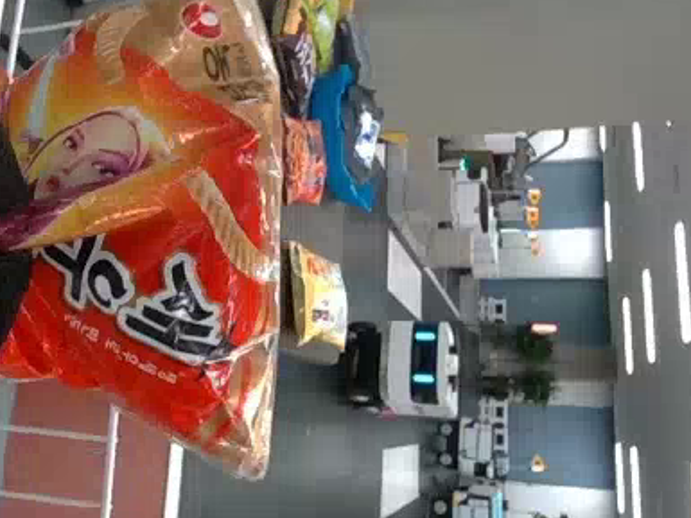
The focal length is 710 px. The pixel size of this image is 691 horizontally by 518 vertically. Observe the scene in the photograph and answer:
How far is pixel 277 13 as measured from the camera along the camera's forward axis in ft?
4.167

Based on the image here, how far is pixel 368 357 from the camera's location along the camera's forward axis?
4656 mm

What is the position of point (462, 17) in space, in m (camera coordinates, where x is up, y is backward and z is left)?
(0.559, -1.640, -0.265)

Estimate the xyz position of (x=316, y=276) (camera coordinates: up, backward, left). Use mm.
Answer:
(-33, -1343, 57)

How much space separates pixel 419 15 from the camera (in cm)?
162.9

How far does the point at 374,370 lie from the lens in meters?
4.639

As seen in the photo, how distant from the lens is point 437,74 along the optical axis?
189.6 cm

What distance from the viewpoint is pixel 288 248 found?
4.255 feet

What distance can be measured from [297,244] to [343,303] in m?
0.191

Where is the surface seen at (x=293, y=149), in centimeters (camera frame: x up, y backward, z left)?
(19.8, -127.1, 9.6)

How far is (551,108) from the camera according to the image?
81.64 inches

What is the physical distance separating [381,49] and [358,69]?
248 mm

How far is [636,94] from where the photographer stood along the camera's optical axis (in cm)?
198.4

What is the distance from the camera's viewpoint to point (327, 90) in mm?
1425
